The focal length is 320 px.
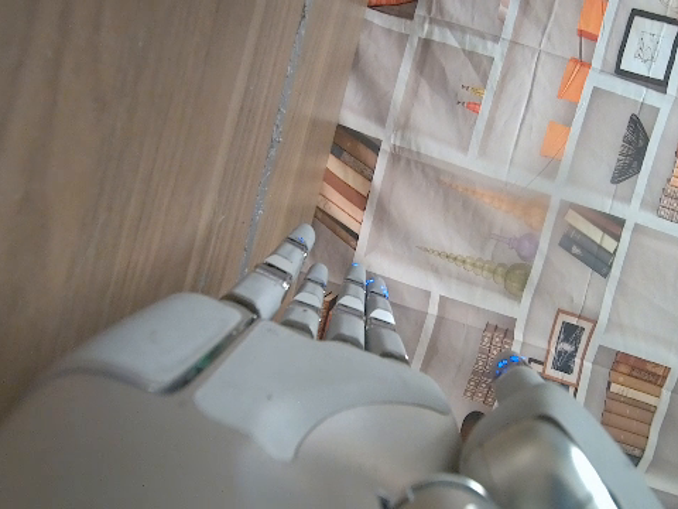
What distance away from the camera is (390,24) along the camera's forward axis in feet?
1.785

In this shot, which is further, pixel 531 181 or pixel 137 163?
pixel 531 181

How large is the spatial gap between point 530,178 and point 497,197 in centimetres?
6.3

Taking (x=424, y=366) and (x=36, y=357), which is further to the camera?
(x=424, y=366)

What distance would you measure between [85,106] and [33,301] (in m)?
0.064

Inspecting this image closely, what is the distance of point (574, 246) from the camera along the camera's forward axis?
516 mm

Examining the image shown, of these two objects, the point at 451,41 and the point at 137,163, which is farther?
the point at 451,41

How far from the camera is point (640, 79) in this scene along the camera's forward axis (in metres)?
0.493

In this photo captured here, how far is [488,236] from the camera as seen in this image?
534 millimetres

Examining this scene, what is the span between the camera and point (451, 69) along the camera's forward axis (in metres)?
0.532

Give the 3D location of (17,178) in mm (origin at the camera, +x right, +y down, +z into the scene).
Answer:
(-94, -20, 106)

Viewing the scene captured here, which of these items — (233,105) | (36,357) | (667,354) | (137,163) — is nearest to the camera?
(36,357)

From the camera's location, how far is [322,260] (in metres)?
0.559

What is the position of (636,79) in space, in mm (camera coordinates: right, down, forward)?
(508, -275, 494)

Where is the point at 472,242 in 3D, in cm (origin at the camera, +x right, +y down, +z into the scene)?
(23.9, -1.9, 53.8)

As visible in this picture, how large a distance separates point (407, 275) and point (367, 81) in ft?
1.034

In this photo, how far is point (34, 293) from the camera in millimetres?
120

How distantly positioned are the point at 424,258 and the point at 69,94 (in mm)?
497

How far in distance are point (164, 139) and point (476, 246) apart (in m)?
0.499

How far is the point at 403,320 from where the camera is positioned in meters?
0.547

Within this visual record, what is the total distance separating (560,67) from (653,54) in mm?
160

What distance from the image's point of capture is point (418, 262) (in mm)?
548

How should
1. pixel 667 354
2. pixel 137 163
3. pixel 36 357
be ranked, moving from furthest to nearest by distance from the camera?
pixel 667 354 → pixel 137 163 → pixel 36 357
